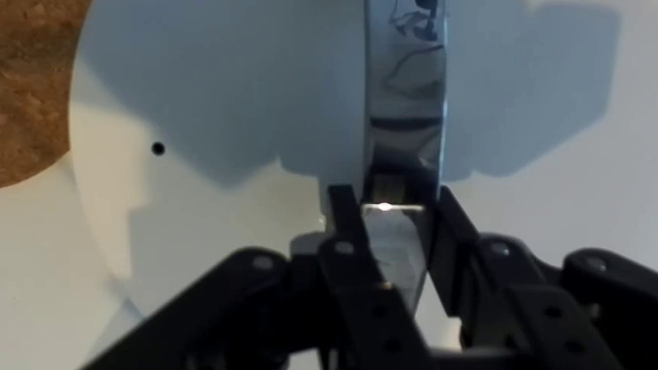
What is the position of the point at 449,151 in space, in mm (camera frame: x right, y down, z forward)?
(39, -11, 186)

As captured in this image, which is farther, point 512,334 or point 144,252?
point 144,252

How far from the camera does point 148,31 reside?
168 mm

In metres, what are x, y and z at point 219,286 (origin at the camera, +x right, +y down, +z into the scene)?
(-0.022, 0.020, 0.111)

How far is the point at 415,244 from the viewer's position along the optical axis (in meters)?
0.161

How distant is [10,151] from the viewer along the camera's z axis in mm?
296

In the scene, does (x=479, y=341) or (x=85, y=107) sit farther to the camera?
(x=85, y=107)

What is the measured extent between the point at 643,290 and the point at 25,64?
287mm

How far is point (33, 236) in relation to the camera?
31.6 centimetres

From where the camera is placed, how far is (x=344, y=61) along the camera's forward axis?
17.3 centimetres

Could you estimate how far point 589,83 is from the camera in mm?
180

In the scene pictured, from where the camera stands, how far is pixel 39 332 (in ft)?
1.098

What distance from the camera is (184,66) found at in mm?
173

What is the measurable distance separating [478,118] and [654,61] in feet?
0.177

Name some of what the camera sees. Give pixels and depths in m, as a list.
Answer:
- curved metal lid handle (405, 36): 0.153 m

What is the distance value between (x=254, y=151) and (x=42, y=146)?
0.172 meters

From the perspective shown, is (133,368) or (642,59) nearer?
(133,368)
